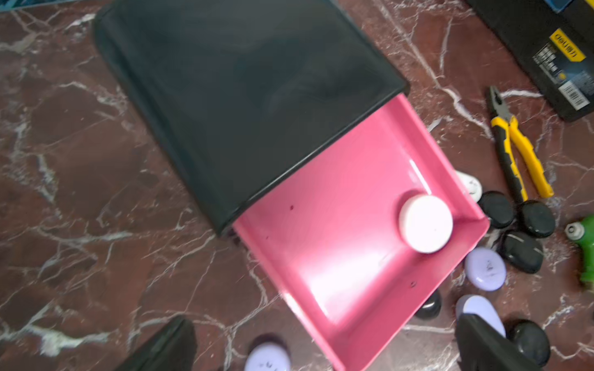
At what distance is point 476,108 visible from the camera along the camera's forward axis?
0.411 metres

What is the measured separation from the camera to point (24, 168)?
1.267ft

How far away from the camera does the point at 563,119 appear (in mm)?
401

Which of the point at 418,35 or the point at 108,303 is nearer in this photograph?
the point at 108,303

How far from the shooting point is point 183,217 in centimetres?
36.9

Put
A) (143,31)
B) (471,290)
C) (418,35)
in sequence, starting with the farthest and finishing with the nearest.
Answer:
1. (418,35)
2. (471,290)
3. (143,31)

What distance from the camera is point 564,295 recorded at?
1.114ft

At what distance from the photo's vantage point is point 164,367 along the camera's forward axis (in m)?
0.085

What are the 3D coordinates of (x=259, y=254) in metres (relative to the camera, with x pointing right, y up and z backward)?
(-0.026, -0.046, -0.205)

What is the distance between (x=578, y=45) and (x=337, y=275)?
449mm

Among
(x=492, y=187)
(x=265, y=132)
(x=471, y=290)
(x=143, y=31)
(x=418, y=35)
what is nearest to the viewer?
(x=265, y=132)

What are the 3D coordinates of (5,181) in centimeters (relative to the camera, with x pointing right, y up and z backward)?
(-35.8, 0.7, -38.2)

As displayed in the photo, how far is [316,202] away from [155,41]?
0.174m

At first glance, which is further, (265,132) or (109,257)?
(109,257)

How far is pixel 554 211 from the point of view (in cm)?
36.8

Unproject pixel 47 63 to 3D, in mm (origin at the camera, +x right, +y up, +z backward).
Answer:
(-355, 166, -427)

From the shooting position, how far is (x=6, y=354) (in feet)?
1.096

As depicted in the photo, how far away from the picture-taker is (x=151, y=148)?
1.290 ft

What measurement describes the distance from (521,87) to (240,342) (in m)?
0.553

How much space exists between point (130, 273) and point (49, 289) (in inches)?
3.36

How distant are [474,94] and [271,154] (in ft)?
1.308

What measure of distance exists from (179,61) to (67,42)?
1.166 feet

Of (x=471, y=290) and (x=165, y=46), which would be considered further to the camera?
(x=471, y=290)
